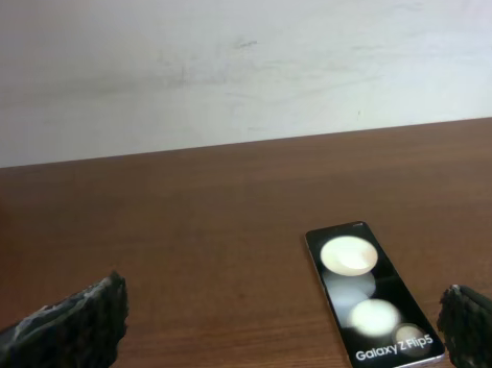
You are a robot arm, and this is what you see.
Is the target, the phone at pixel (391, 340), left or right of where the fingers are? Right.
How far forward along the tool axis does the phone at pixel (391, 340) sit relative to the gripper's fingertips? About 10.9 centimetres.
